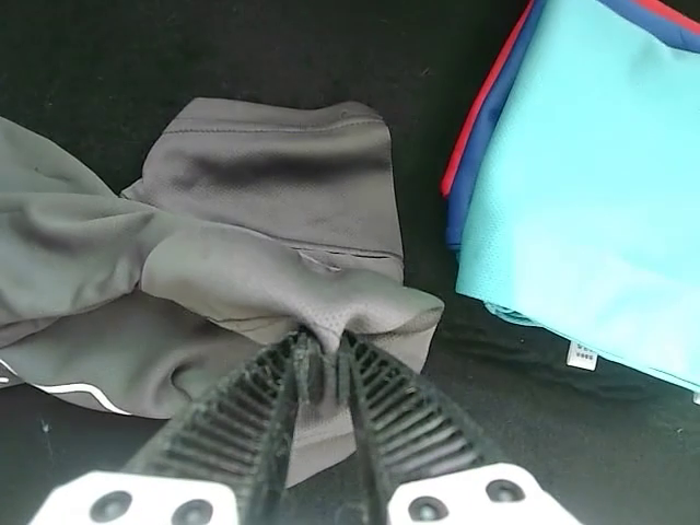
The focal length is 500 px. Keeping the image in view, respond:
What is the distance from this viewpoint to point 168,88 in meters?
0.242

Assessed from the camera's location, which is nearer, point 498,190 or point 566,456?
point 498,190

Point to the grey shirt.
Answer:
(264, 275)

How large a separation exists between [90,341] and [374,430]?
153mm

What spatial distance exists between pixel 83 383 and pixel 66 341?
0.018 m

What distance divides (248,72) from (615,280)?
19.2 cm

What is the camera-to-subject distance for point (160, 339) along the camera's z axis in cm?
20.1

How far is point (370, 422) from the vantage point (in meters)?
0.095

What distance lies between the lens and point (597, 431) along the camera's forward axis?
0.862ft

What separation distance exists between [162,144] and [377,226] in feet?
0.357

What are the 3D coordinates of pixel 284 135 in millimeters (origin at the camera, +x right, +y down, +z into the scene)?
(-28, -57, 235)

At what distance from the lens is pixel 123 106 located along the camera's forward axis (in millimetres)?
240

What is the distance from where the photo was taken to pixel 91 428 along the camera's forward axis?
244mm

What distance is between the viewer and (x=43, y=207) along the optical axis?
0.621 ft

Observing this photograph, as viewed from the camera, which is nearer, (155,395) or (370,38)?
(155,395)

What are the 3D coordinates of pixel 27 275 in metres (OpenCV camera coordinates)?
(-0.120, 0.007, 0.189)

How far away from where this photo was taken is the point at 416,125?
0.252 m
